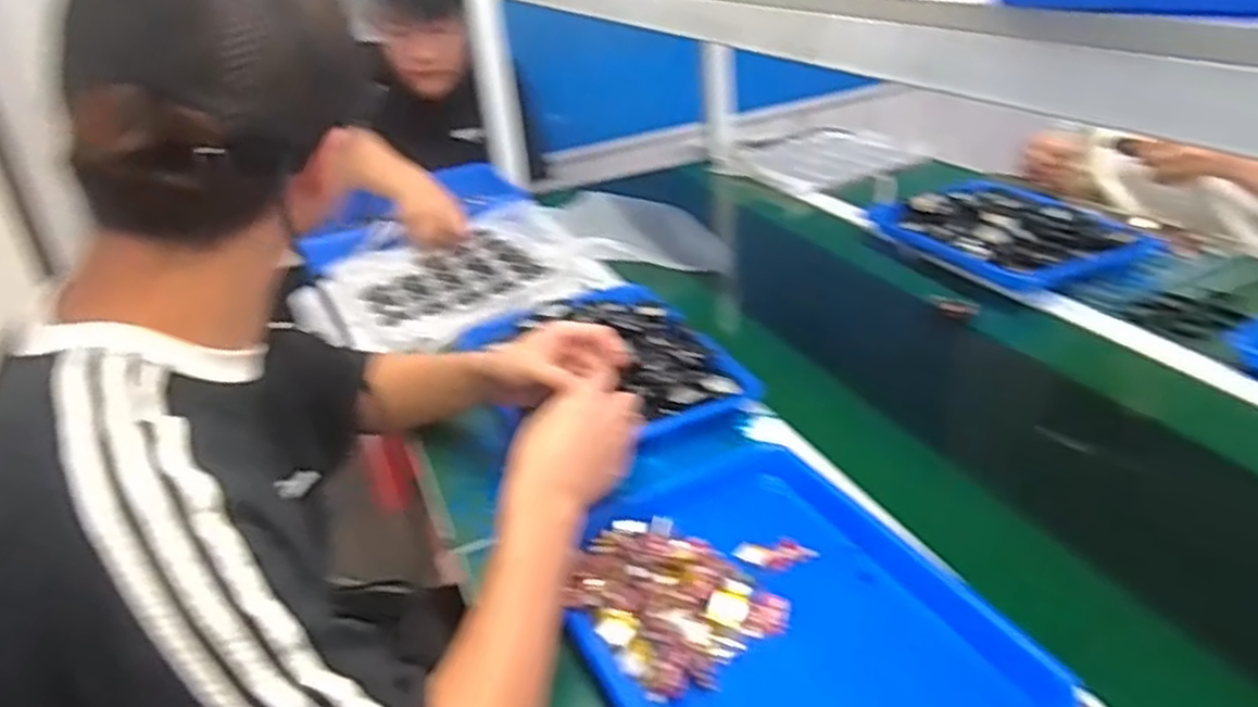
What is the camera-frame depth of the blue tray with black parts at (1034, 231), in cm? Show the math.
Opposite edges: (869, 214), (1161, 247)
Actual size across the view: about 41.1 cm
Size in the image = sqrt((1161 - 869)^2 + (247 - 214)^2) = 294 px
Focal length: about 850 px
Distance = focal length * actual size / size in the image = 850 * 41.1 / 294 = 118.8 cm
